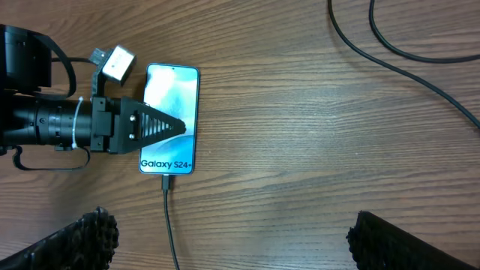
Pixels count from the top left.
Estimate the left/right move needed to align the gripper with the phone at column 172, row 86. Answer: left 4.0 in
